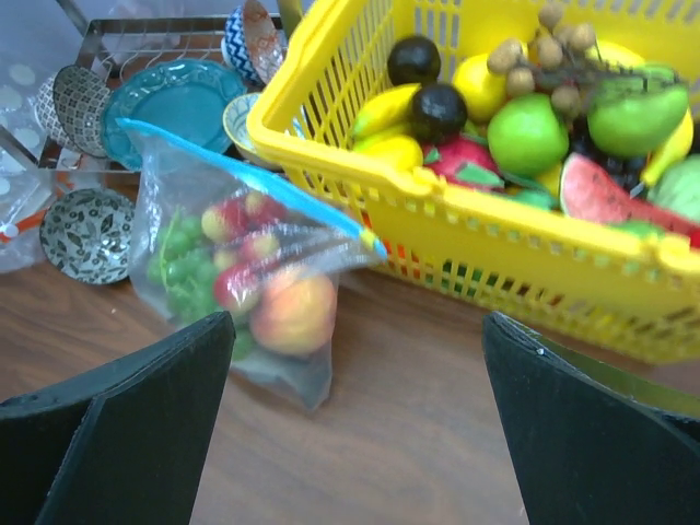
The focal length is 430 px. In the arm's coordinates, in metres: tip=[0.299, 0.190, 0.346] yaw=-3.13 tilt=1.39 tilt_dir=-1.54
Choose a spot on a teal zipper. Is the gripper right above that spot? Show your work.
Teal zipper: pixel (256, 177)
Spot straight below the gripper: (391, 445)
Offset right in the picture ≈ -0.092 m
Offset up in the picture ≈ 0.170 m
Picture right, in the arm's axes = (cos(yaw), sin(yaw)) = (cos(-3.13), sin(-3.13)) = (-1.000, -0.012)
Picture up, in the arm's axes = (-sin(yaw), cos(yaw)) = (0.012, -1.000)
Move = offset right × picture right + offset up × picture up = -0.092 × (-1.000, -0.012) + 0.170 × (0.012, -1.000) = (0.094, -0.169) m
Goal = tip + move = (0.299, 0.190) + (0.094, -0.169) = (0.393, 0.021) m
Length of the move = √(0.094² + (-0.169)²) = 0.193 m
Lined up (within 0.02 m)? 0.193 ≥ 0.02, so no
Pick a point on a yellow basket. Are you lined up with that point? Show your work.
Yellow basket: pixel (604, 287)
Spot straight below the gripper: (391, 445)
Offset right in the picture ≈ 0.175 m
Offset up in the picture ≈ 0.096 m
Picture right, in the arm's axes = (cos(yaw), sin(yaw)) = (cos(-3.13), sin(-3.13)) = (-1.000, -0.012)
Picture up, in the arm's axes = (-sin(yaw), cos(yaw)) = (0.012, -1.000)
Move = offset right × picture right + offset up × picture up = 0.175 × (-1.000, -0.012) + 0.096 × (0.012, -1.000) = (-0.174, -0.098) m
Goal = tip + move = (0.299, 0.190) + (-0.174, -0.098) = (0.125, 0.092) m
Length of the move = √((-0.174)² + (-0.098)²) = 0.200 m
Lined up (within 0.02 m)? 0.200 ≥ 0.02, so no
